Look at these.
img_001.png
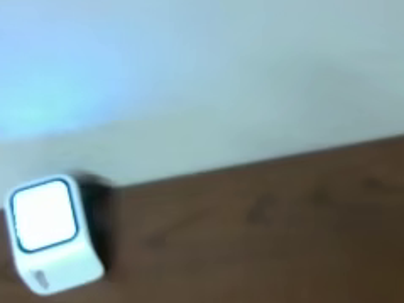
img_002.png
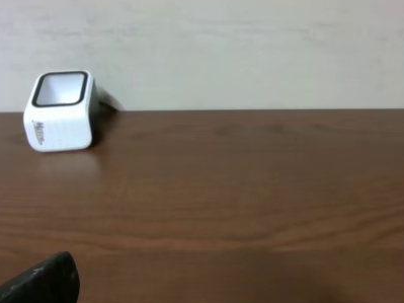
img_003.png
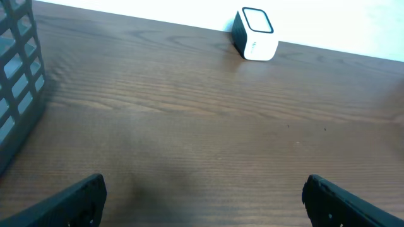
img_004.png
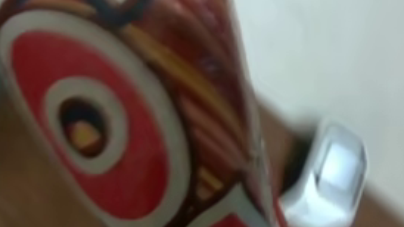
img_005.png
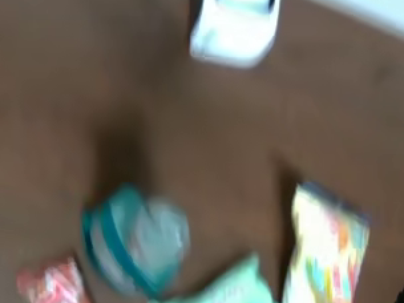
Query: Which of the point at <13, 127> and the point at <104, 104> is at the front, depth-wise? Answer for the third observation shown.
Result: the point at <13, 127>
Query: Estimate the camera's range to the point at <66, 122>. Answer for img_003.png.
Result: ~26.8 centimeters
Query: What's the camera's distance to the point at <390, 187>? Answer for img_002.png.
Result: ~38.6 centimeters
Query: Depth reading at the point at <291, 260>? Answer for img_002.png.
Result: ~30.3 centimeters
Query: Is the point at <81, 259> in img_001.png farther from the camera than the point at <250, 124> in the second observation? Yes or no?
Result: yes
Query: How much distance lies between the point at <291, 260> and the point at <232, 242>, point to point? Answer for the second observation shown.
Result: ~6.1 centimeters
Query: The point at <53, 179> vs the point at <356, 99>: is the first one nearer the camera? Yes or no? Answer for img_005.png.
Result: yes
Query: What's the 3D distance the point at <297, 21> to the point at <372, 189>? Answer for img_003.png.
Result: ~50.2 centimeters
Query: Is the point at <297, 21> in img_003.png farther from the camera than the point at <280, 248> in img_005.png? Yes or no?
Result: yes
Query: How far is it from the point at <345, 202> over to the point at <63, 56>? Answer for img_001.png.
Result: ~38.3 centimeters
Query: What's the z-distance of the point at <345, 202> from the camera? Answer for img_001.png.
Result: ~71.8 centimeters
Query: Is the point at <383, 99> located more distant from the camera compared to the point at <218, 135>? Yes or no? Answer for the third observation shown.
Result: yes
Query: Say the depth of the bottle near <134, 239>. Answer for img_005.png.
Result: ~27.6 centimeters
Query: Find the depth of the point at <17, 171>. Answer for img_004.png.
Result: ~46.8 centimeters
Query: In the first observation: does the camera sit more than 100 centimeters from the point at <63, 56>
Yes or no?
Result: no
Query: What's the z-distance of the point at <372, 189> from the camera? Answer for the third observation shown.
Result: ~30.0 centimeters
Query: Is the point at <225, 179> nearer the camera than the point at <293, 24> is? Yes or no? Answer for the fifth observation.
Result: yes
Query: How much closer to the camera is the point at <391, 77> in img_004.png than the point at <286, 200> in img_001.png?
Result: 14.4 centimeters
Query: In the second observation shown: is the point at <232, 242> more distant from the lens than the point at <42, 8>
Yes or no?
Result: no
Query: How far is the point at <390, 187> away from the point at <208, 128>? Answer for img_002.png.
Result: ~29.3 centimeters
